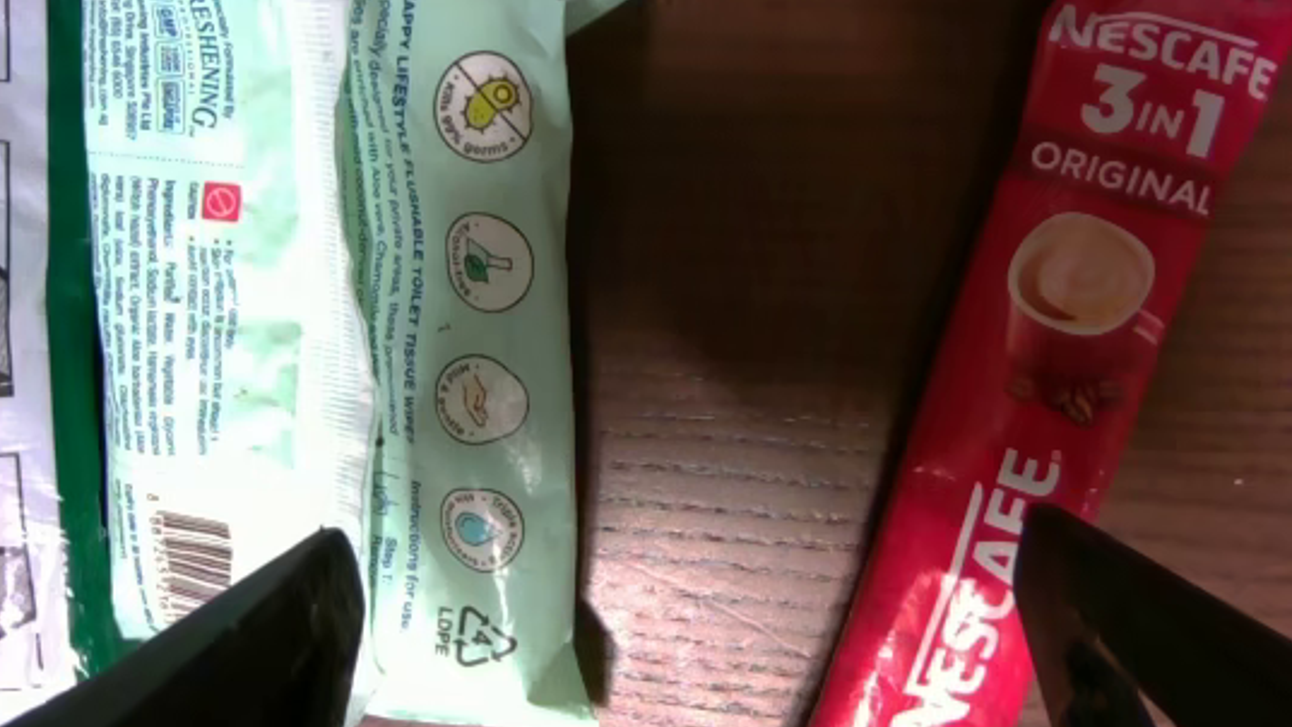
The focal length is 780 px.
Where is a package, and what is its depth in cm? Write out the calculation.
Location: (1175, 18)
Opposite edges: (959, 298), (1150, 372)
Size in pixels = √((1150 - 959)² + (372 - 298)²) = 205 px
Actual size ≈ 2.7 cm
Depth = focal length × actual size / size in pixels = 780 × 2.7 / 205 = 10.3 cm
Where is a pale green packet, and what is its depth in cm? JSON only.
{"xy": [465, 3], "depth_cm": 9.4}
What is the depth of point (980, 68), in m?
0.116
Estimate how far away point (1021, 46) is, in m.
0.115
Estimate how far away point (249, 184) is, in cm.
10.5
